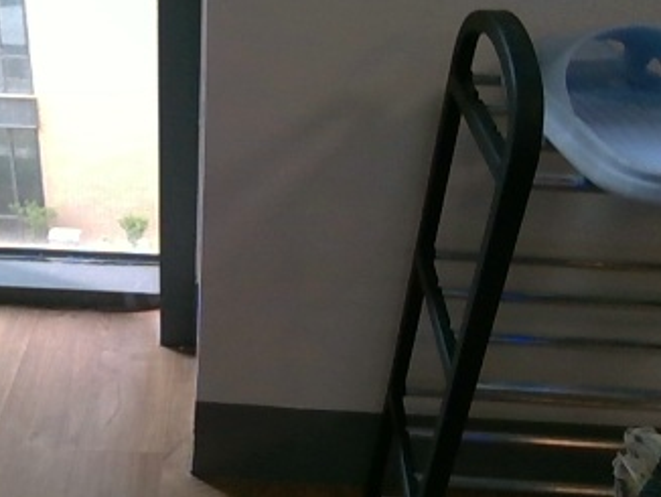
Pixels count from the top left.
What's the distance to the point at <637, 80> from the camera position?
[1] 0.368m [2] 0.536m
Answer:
[2] 0.536m
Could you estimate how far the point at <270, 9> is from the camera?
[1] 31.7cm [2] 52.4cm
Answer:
[2] 52.4cm
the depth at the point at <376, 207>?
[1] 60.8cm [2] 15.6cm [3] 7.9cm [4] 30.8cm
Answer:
[1] 60.8cm
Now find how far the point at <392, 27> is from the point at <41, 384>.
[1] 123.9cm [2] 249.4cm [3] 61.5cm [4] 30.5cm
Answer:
[3] 61.5cm
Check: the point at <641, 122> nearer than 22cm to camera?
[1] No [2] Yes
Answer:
[1] No
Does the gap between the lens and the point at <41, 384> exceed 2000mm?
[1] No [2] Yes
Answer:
[1] No
